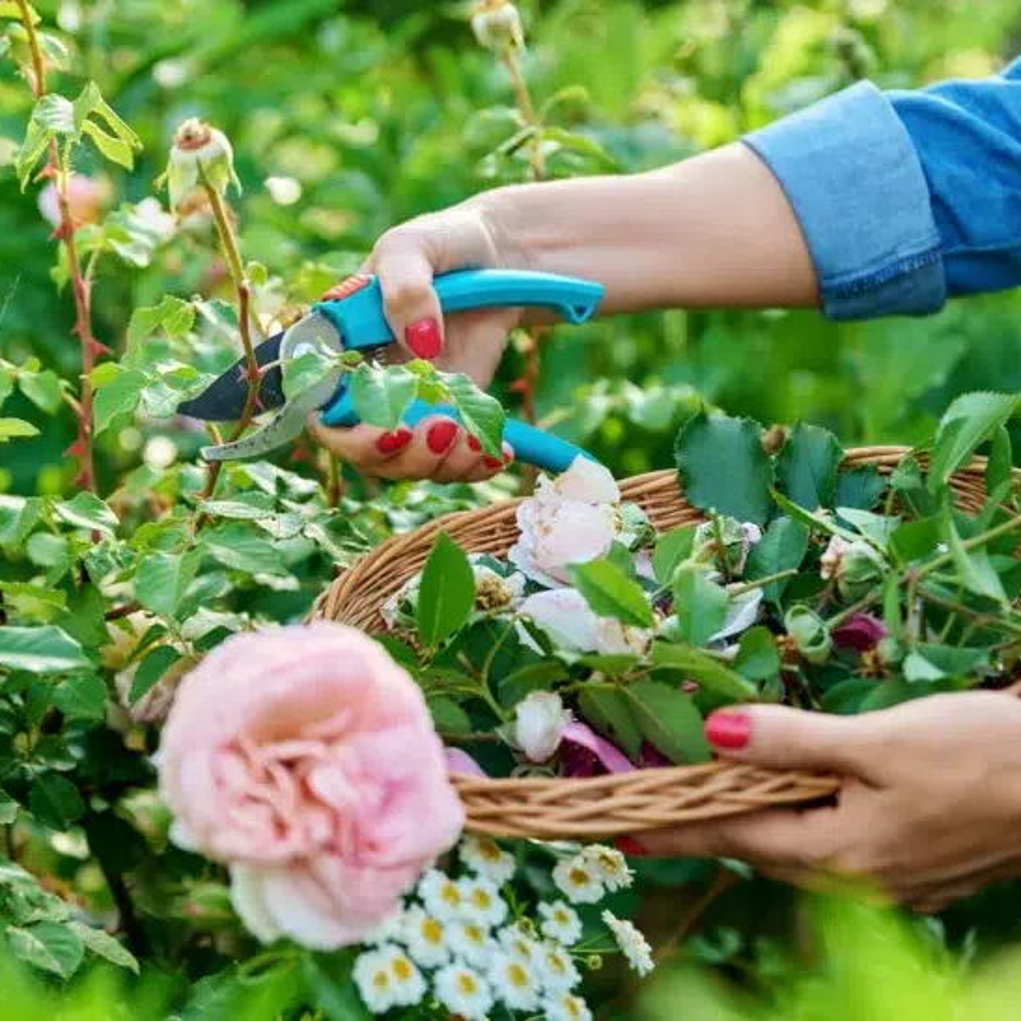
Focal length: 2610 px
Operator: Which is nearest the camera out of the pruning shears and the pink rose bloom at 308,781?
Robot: the pink rose bloom
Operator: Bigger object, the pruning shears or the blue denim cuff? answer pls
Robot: the pruning shears
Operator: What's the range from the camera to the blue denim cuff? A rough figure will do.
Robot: 1270mm
